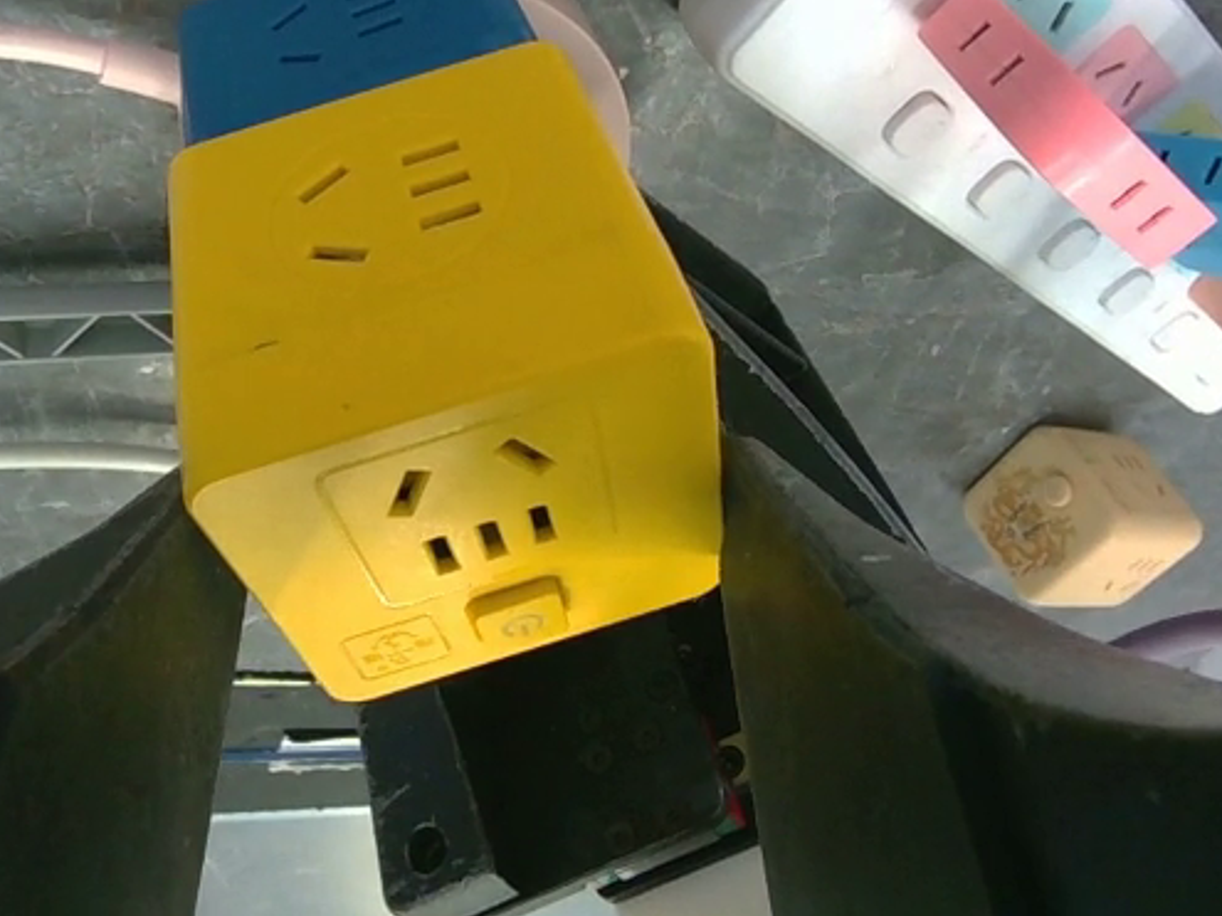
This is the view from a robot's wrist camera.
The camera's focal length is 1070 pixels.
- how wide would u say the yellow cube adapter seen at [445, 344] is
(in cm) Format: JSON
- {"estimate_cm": 5.6}
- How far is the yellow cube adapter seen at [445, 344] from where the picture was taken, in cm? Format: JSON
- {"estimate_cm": 11.6}
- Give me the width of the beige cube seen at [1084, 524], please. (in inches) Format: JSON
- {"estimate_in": 3.0}
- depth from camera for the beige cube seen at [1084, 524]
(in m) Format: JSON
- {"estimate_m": 0.412}
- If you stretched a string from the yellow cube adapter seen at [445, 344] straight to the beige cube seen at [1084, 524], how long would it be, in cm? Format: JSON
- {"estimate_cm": 38.5}
